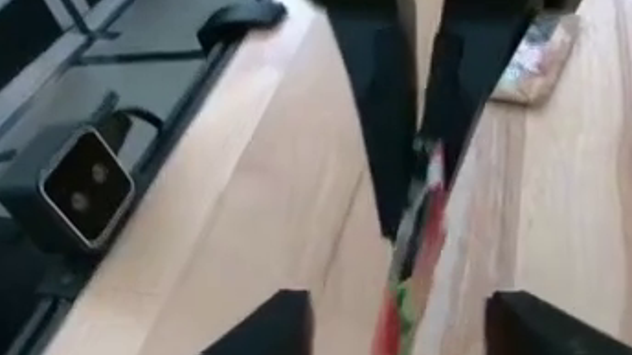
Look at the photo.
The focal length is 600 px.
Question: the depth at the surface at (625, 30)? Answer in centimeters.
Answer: It's 30.3cm away.

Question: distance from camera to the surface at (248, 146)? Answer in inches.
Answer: Depth: 12.3in.

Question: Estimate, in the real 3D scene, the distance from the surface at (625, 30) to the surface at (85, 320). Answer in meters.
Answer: The distance is about 0.293m.

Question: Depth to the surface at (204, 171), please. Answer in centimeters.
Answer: It's about 30.6cm away.

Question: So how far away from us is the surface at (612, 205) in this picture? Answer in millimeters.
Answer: 225mm, roughly.

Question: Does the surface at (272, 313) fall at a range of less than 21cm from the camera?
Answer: yep

